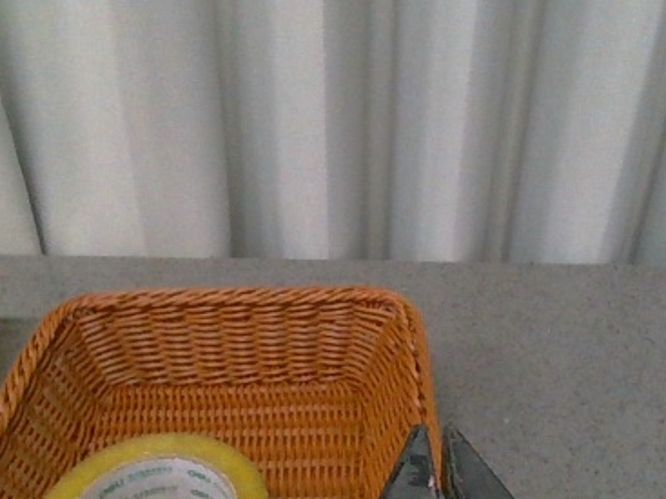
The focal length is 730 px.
Prompt: Order point (x=630, y=162) and point (x=418, y=347) by distance to the camera: which is closest?
Response: Point (x=418, y=347) is nearer the lens.

Prompt: Along the viewing direction, how far away is point (x=124, y=24)?
Response: It's about 550 millimetres away.

Prompt: What's the as-the-crow-flies distance from point (x=630, y=162) to point (x=138, y=303)?
Response: They're about 413 millimetres apart.

Prompt: What is the distance between the camera and point (x=450, y=93)?
Response: The camera is 588 millimetres from point (x=450, y=93).

Prompt: Let me know whether point (x=62, y=126) is farther from the camera than 410 millimetres. True or false?
Response: True

Prompt: How far from the camera would you say point (x=138, y=303) is?
Response: It's about 483 millimetres away.

Prompt: distance camera point (x=127, y=224)
Response: I'd estimate 652 millimetres.

